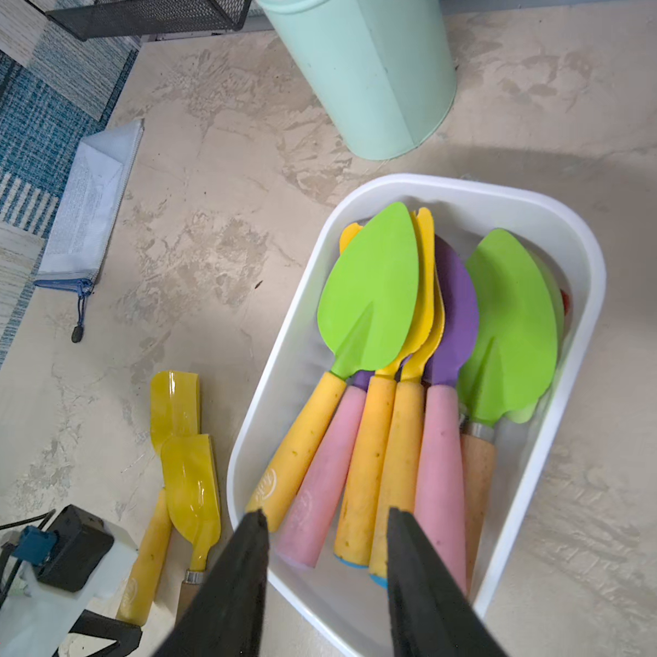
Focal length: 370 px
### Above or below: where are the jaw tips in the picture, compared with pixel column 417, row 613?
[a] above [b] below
[a]

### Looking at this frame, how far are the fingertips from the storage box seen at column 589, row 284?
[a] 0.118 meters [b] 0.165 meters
[b]

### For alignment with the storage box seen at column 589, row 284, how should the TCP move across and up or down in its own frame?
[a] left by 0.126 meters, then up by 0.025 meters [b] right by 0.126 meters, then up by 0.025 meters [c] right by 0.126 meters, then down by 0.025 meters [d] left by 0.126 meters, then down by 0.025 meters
[b]

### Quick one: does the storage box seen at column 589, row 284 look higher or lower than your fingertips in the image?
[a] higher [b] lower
[a]

